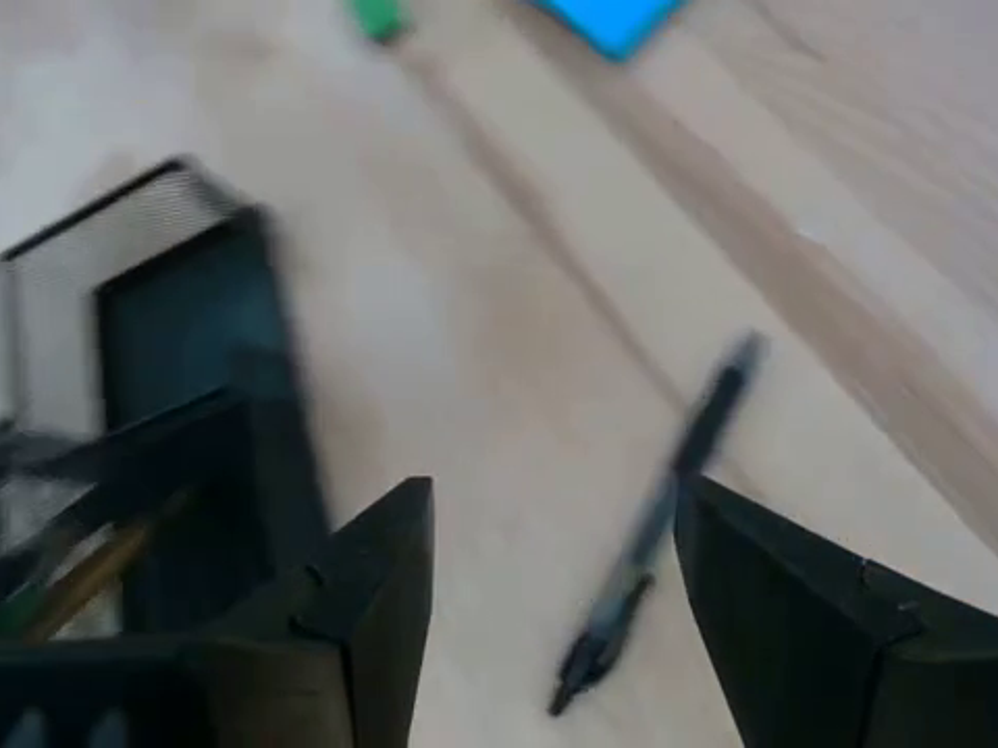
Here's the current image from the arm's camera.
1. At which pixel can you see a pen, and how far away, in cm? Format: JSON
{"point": [658, 528], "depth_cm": 22.0}
